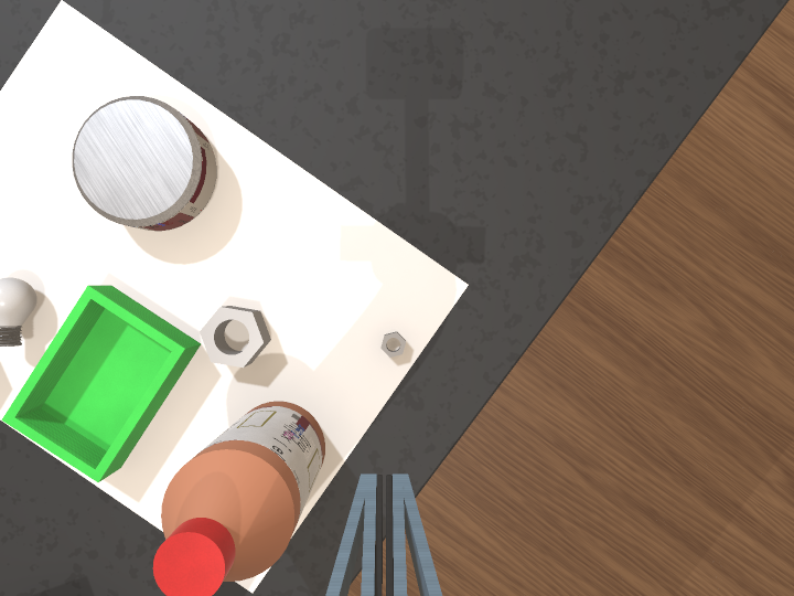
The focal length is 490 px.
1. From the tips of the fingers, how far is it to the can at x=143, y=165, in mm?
297mm
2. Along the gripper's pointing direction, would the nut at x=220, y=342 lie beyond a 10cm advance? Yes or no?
yes
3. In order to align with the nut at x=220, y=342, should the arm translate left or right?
left
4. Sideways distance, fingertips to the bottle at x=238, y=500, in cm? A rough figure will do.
left by 7cm
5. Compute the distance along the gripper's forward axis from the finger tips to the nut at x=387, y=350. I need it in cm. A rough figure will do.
21cm
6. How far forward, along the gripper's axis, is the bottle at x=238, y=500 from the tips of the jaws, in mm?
81mm
